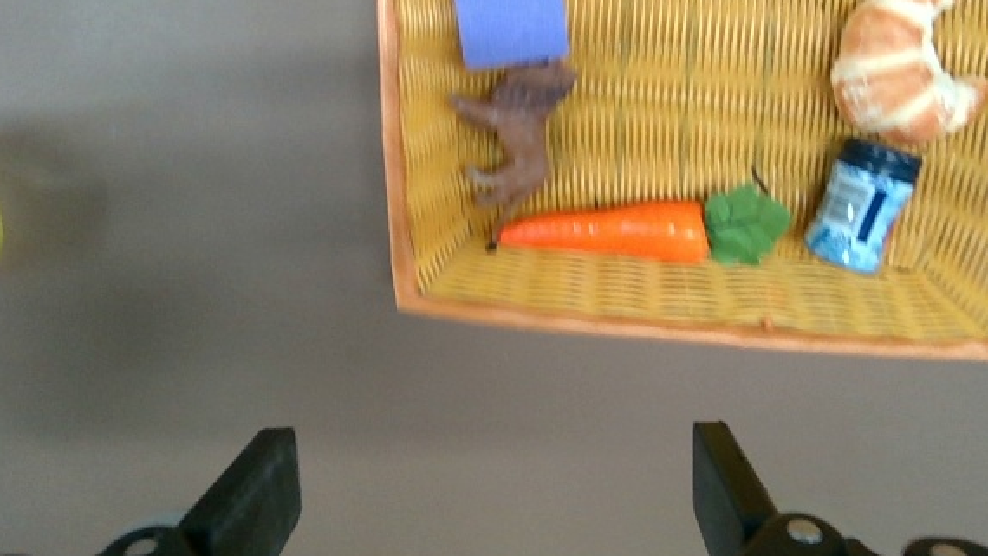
Query: Is the croissant at [891, 84] rightward of where the gripper currently is?
[1] No
[2] Yes
Result: 2
Query: I'm teleoperating. How do I nudge the gripper in its own frame to get to the brown figurine at [529, 92]?
[1] 0 in right, 4 in up and 10 in forward
[2] 0 in right, 4 in down and 10 in forward
Result: 1
Query: Am I supposed to move up or down in my camera frame to point at the croissant at [891, 84]?
[1] down
[2] up
Result: 2
Query: How far is the croissant at [891, 84] in front of your fingers, counting only the direction they point?
[1] 19 in
[2] 9 in
[3] 4 in
[4] 2 in
Result: 2
